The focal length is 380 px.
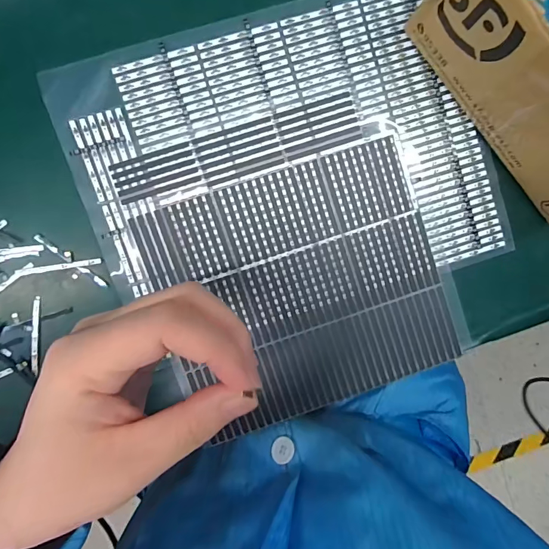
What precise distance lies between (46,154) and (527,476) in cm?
139.3

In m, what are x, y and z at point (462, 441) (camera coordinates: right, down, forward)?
(0.209, 0.183, 0.412)

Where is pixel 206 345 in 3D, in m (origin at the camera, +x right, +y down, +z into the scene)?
(-0.024, 0.026, 0.147)

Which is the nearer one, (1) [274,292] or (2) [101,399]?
(2) [101,399]

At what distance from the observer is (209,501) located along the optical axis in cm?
29.6

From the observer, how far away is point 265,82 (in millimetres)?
276

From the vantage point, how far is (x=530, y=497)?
1094 mm

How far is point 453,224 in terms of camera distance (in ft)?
0.951

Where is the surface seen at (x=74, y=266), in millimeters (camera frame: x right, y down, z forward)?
(-144, -7, 297)

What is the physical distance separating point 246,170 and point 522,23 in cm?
18.9

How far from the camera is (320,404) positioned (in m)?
0.307

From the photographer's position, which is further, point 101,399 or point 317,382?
point 317,382

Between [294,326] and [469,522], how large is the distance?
0.557ft

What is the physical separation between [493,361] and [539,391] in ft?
0.516

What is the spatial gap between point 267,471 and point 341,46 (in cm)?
33.1

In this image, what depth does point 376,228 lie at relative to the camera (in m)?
0.290

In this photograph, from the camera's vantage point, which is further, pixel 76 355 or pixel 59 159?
pixel 59 159

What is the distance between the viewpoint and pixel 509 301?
0.983 feet

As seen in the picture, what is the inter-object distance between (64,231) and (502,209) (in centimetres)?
33.5

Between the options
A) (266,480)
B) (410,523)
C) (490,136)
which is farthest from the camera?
(266,480)

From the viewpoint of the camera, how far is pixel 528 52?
0.189 m

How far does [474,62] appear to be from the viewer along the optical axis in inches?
8.96

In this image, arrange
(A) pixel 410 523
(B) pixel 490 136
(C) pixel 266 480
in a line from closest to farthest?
(A) pixel 410 523, (B) pixel 490 136, (C) pixel 266 480
